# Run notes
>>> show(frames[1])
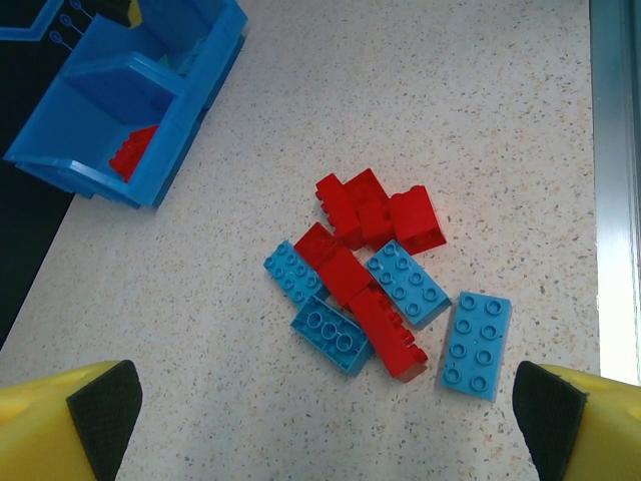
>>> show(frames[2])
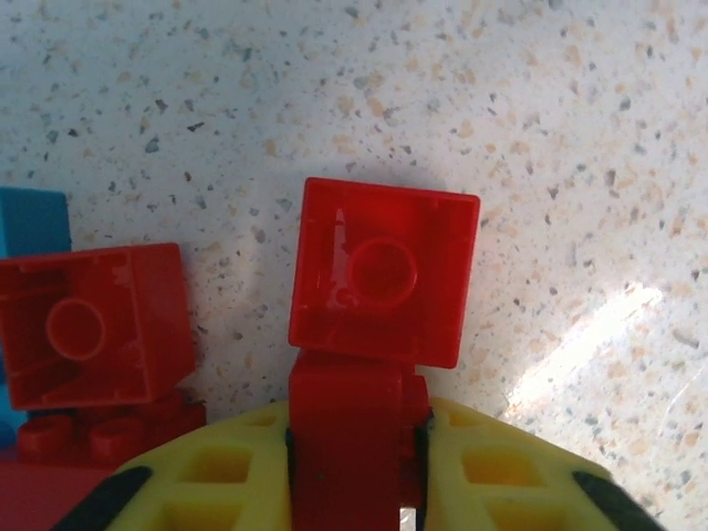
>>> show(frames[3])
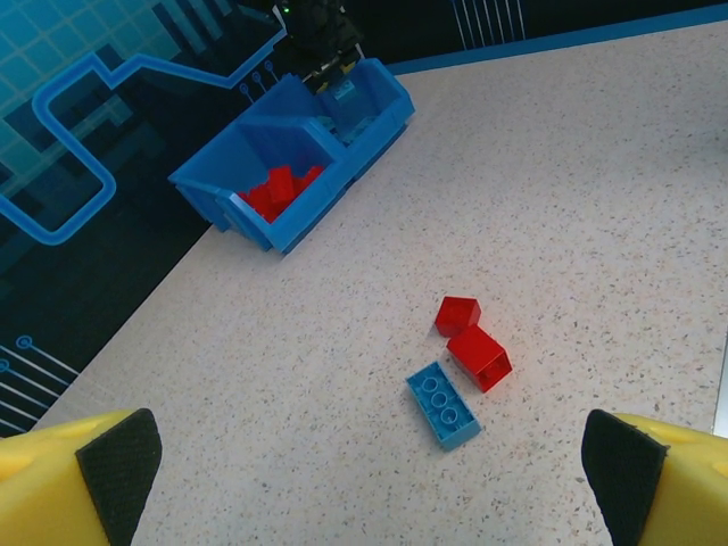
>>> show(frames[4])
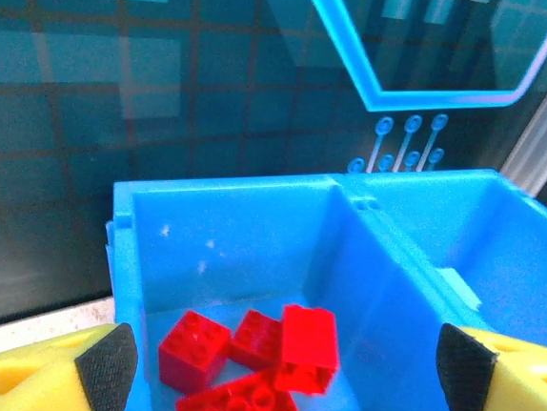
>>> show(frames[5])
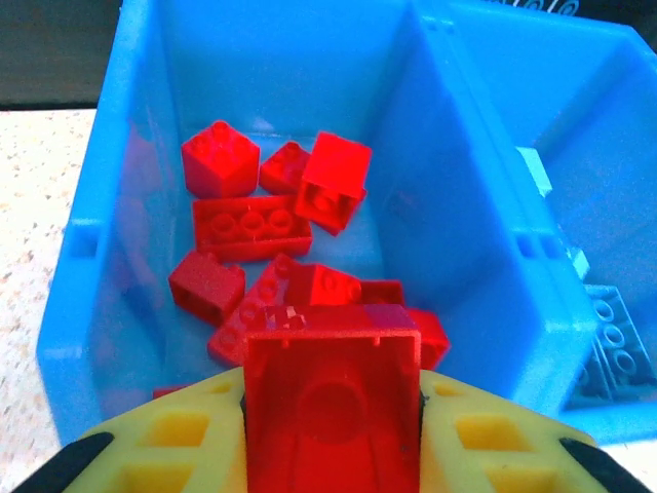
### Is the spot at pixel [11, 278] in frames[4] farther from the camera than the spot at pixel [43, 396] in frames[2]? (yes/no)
Yes

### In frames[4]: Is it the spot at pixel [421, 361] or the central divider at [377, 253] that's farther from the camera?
The central divider at [377, 253]

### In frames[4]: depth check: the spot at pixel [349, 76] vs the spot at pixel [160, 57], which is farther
The spot at pixel [349, 76]

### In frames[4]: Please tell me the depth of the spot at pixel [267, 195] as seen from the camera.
Approx. 9.4in

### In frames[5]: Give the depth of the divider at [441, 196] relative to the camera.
Approx. 7.6in

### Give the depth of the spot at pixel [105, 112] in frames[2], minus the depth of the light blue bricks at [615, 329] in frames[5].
-5.4in

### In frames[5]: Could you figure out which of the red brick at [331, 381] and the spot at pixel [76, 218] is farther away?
The spot at pixel [76, 218]

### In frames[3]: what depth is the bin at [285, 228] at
Approx. 22.3in

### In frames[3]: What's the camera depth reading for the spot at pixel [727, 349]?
Approx. 12.1in

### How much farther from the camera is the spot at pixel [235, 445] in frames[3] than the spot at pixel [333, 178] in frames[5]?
8.7in

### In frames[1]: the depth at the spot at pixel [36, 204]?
Approx. 23.4in

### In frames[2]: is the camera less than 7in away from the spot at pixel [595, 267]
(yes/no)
Yes

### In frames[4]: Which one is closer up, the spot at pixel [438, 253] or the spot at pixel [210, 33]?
The spot at pixel [210, 33]

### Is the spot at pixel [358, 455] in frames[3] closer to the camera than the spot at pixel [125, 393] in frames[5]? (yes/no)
No

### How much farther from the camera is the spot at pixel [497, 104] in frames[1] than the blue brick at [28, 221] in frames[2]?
9.2in

